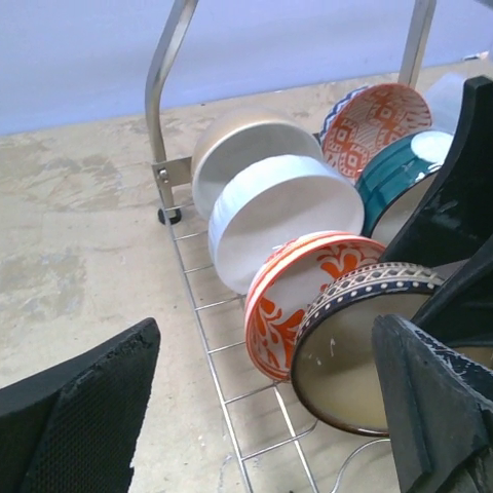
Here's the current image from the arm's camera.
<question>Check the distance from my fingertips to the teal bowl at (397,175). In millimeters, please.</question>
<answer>Right now, the teal bowl at (397,175) is 202 millimetres from the gripper tips.</answer>
